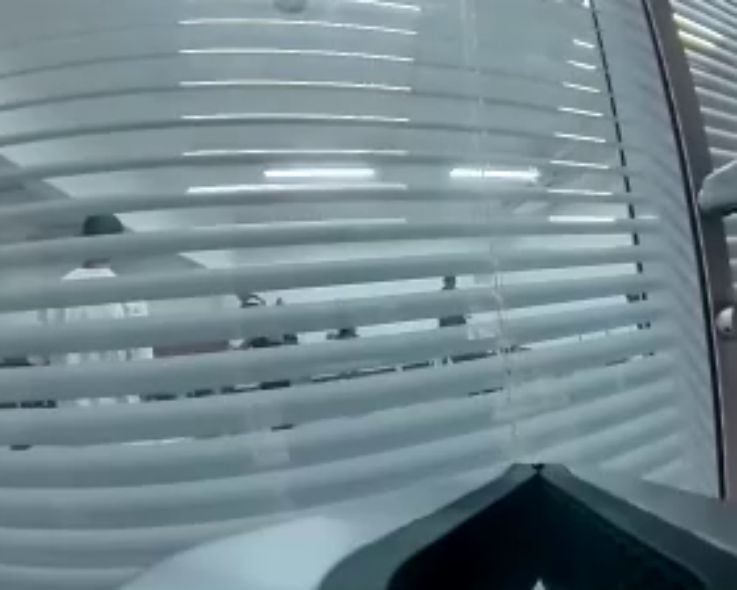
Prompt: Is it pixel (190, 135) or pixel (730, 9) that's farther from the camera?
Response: pixel (730, 9)

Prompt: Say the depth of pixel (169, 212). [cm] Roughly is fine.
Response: 21

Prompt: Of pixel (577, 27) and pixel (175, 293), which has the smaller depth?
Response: pixel (175, 293)

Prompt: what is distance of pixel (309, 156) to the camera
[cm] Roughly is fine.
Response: 22

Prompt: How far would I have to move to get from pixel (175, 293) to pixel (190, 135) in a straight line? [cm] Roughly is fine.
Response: 8

